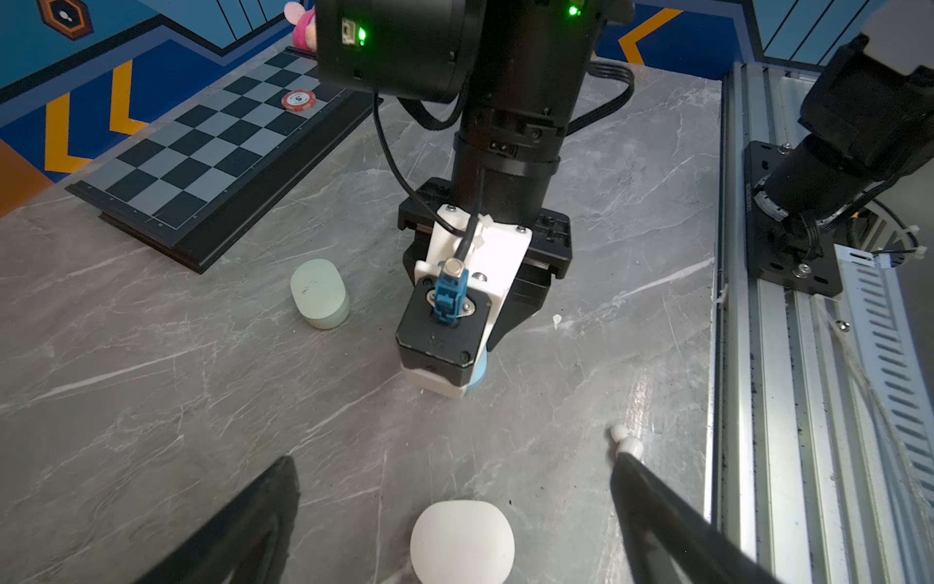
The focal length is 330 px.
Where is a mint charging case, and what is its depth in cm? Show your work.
Pixel: (319, 294)
Opposite edges: (307, 261), (332, 328)
Size in pixels = √((332 − 307)² + (328 − 261)²) = 72 px
Actual size ≈ 6.2 cm
Distance = focal length × actual size / size in pixels = 330 × 6.2 / 72 = 28.4 cm
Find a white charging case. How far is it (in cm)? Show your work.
Pixel: (462, 540)
Opposite edges: (410, 541), (514, 541)
Size in pixels = 514 − 410 = 104 px
Actual size ≈ 5.9 cm
Distance = focal length × actual size / size in pixels = 330 × 5.9 / 104 = 18.7 cm
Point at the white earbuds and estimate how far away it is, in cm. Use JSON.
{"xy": [624, 441], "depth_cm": 22.3}
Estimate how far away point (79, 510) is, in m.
0.215
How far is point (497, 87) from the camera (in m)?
0.151
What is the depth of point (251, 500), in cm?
7.4
